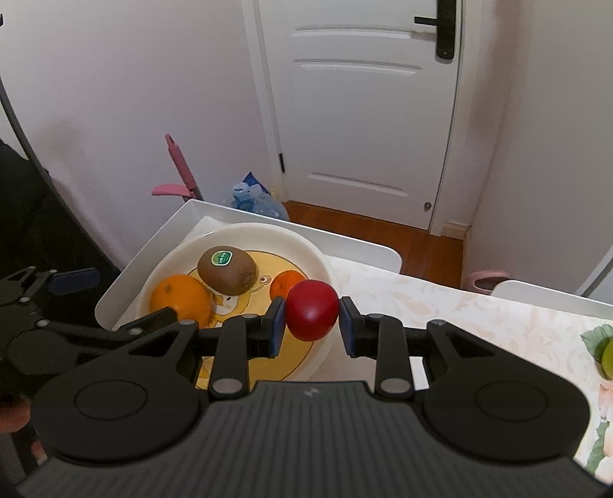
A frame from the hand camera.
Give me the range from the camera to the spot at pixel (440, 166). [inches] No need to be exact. ~41 in
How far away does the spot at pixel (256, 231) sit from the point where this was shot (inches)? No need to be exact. ~12 in
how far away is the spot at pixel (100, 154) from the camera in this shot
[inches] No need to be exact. ~22 in
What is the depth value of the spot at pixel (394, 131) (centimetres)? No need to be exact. ~103 cm
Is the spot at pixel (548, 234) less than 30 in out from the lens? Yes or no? yes
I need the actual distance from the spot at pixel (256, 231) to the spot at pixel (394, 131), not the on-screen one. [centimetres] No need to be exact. ~91 cm
